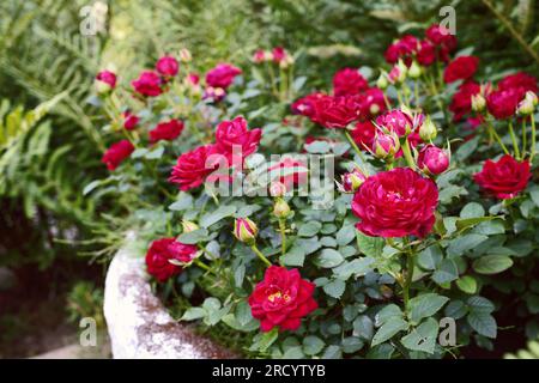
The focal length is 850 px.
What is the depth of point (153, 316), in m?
0.752
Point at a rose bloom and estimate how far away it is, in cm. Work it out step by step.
Position in the image: (395, 204)
Opposite edges: (352, 210), (437, 199)
Size in the image = sqrt((437 - 352)**2 + (210 - 199)**2) = 86 px
Real size ~ 5.6 cm
Depth = focal length * real size / size in the image = 850 * 5.6 / 86 = 55.3 cm
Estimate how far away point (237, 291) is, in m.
0.698
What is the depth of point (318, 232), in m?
0.696
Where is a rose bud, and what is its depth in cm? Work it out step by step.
Position in the image: (432, 159)
Opposite edges: (419, 156), (448, 165)
Size in the image = sqrt((448 - 419)**2 + (165 - 156)**2) = 30 px
Real size ~ 2.0 cm
Depth = focal length * real size / size in the image = 850 * 2.0 / 30 = 56.7 cm
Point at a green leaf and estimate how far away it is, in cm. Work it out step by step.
Position in the image: (491, 263)
Opposite edges: (472, 266), (512, 261)
Size in the image = sqrt((512 - 472)**2 + (266 - 261)**2) = 40 px
Real size ~ 3.1 cm
Depth = focal length * real size / size in the image = 850 * 3.1 / 40 = 65.9 cm
